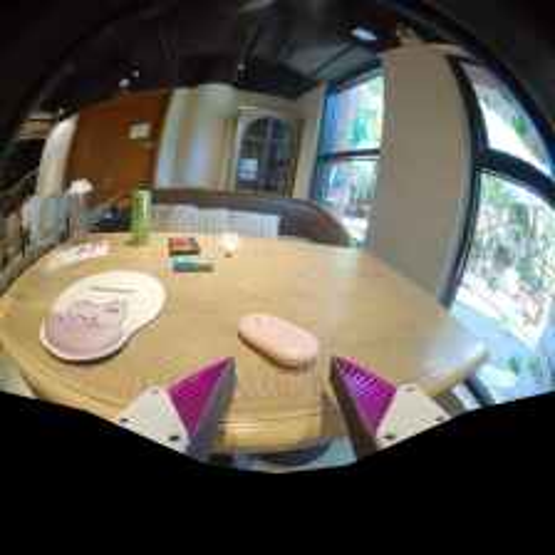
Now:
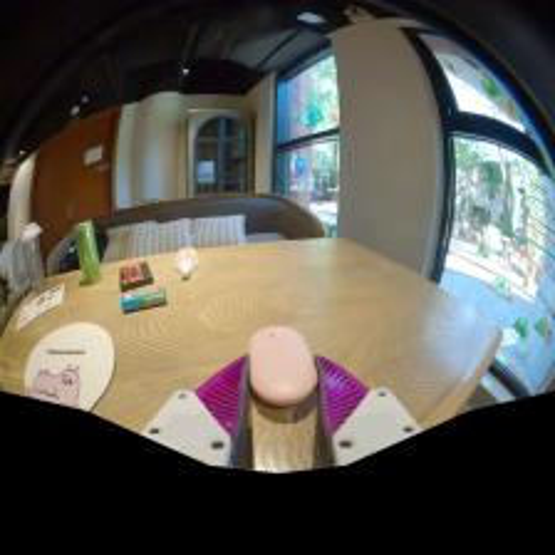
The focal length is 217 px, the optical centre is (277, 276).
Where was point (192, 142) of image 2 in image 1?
[239, 137]
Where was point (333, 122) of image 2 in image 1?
[375, 142]
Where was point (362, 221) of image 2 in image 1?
[388, 240]
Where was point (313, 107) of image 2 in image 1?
[359, 124]
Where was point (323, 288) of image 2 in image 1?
[340, 283]
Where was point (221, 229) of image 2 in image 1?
[257, 224]
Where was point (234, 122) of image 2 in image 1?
[281, 125]
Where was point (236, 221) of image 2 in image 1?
[271, 220]
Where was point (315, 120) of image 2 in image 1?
[359, 137]
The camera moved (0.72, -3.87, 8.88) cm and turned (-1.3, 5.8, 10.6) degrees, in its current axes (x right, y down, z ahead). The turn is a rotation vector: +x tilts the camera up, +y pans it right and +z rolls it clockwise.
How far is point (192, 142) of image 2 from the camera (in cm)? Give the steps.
In image 1: (239, 137)
Lens distortion: too large to triangulate
Depth ~ 202.4 cm
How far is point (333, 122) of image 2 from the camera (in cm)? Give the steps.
In image 1: (375, 142)
Lens distortion: too large to triangulate
Depth ~ 138.2 cm
